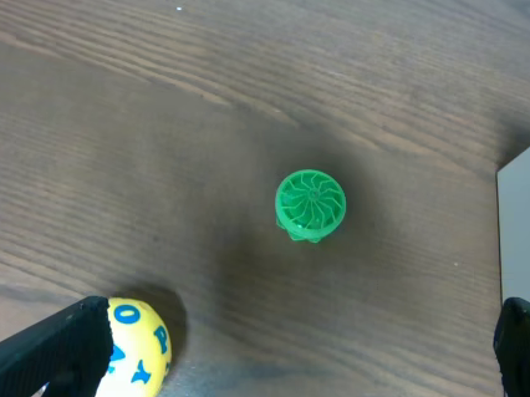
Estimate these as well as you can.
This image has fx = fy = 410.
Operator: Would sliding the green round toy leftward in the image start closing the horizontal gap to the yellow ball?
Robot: Yes
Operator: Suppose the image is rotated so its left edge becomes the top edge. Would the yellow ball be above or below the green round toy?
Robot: Above
